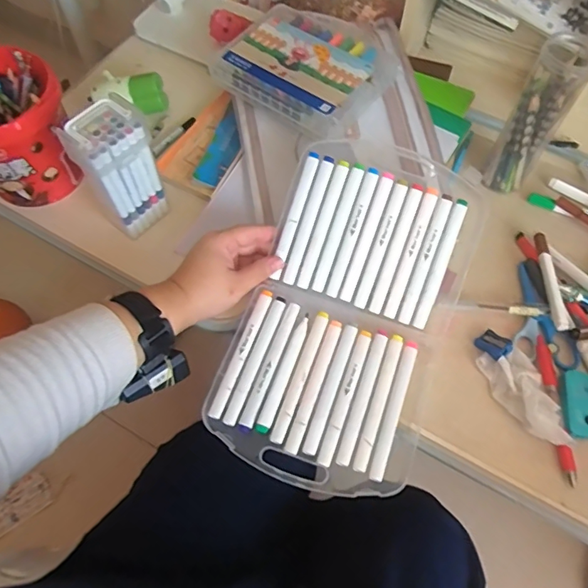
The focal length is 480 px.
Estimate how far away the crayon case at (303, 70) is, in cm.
58.1
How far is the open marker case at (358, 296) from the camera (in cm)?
48.9
